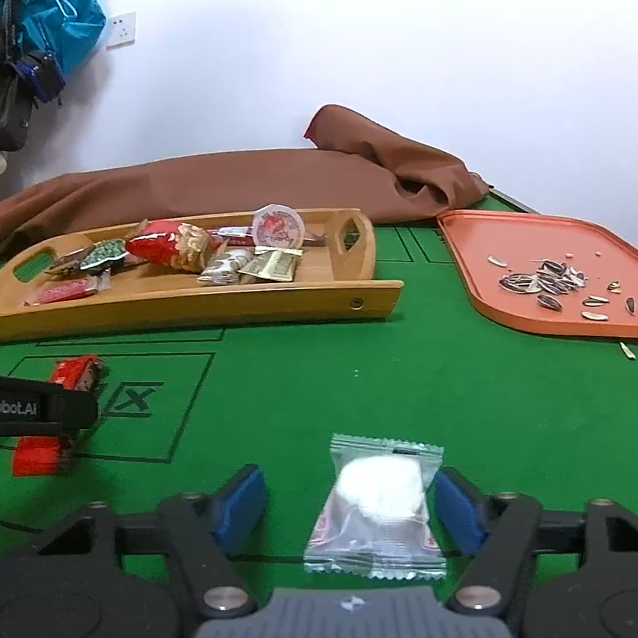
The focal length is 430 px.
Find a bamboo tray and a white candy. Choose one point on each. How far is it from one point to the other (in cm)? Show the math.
Bamboo tray: pixel (334, 286), depth ~ 28.0 cm
White candy: pixel (383, 485), depth ~ 13.5 cm
Offset in the image plane ~ 9.4 cm
Depth offset = 28.0 - 13.5 = 14.5 cm
Straight-line distance = sqrt(offset in the image plane**2 + depth offset**2) = sqrt(9.4**2 + 14.5**2) = 17.3 cm
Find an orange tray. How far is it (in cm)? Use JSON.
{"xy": [518, 239], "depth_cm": 48.0}
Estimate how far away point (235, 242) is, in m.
0.408
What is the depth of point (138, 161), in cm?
92.9
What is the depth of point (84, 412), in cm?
16.4
